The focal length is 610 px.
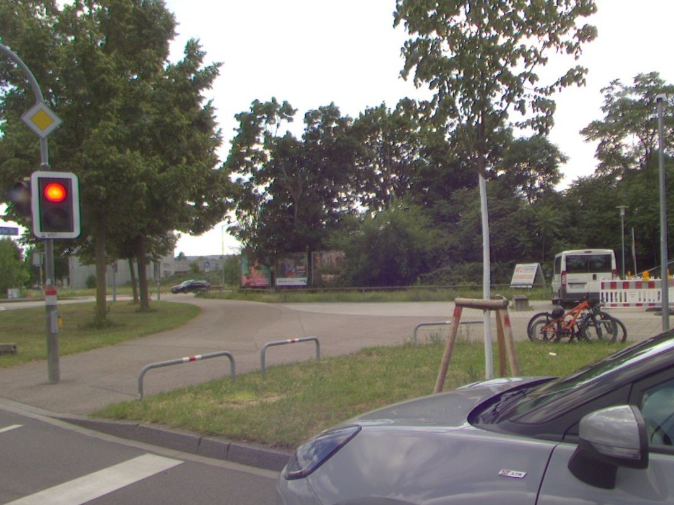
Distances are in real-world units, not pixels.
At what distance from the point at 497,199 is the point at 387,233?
31.1ft

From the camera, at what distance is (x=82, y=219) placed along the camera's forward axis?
32.5ft

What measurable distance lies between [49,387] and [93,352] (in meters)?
4.27

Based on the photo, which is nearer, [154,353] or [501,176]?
[154,353]

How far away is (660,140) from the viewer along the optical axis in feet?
34.8

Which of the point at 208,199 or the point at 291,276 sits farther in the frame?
the point at 291,276

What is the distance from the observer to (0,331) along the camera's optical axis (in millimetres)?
18922

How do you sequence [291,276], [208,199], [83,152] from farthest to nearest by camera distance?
[291,276], [208,199], [83,152]

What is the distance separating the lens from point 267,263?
54.2 meters

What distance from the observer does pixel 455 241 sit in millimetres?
45502

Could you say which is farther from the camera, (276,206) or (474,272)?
(276,206)

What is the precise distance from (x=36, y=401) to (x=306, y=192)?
44.1 meters

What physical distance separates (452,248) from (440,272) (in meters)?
2.36

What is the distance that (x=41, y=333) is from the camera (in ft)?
60.2

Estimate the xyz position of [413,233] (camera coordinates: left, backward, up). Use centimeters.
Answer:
(-555, -4311, 130)

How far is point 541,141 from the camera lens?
5995 mm

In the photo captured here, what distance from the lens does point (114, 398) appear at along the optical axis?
328 inches

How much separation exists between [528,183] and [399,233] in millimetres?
13136

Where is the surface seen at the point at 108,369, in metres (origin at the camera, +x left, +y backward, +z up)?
(3.99, -11.01, -1.98)

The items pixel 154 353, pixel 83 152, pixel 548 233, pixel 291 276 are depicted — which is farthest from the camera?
pixel 291 276

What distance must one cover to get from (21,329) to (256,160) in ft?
121

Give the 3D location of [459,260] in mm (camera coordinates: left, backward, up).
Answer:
(-9292, -45222, -586)

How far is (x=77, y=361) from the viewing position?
1211 cm
